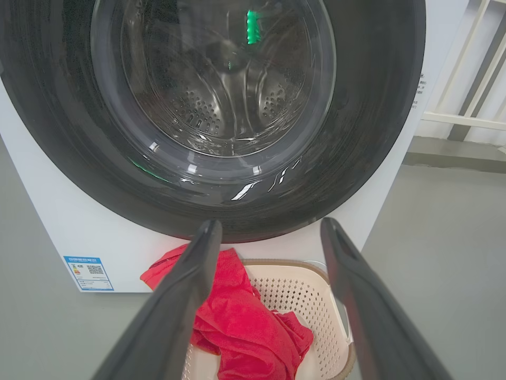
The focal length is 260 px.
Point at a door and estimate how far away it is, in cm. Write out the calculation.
Position in the image: (365, 122)
Edge pixels: (21, 121), (405, 121)
Size in pixels = 405 - 21 = 384 px
Actual size ≈ 46.8 cm
Distance = focal length × actual size / size in pixels = 260 × 46.8 / 384 = 31.7 cm
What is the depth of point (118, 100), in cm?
34.2
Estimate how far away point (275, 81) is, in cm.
35.9
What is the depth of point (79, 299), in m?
0.53
